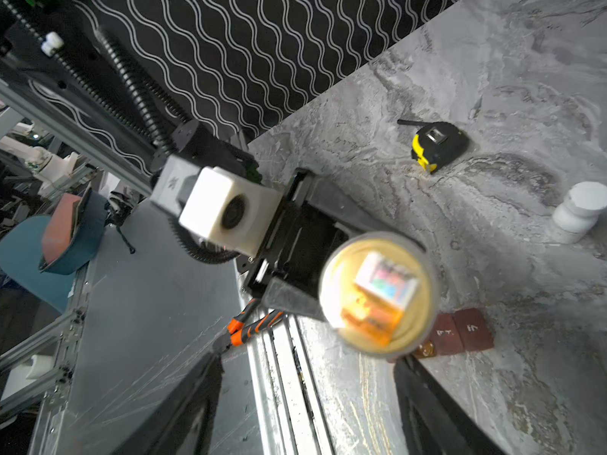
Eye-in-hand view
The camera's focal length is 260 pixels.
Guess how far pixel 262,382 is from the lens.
14.5 inches
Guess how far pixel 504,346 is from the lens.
11.0 inches
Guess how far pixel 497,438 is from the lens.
9.9 inches
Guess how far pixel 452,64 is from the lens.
19.4 inches
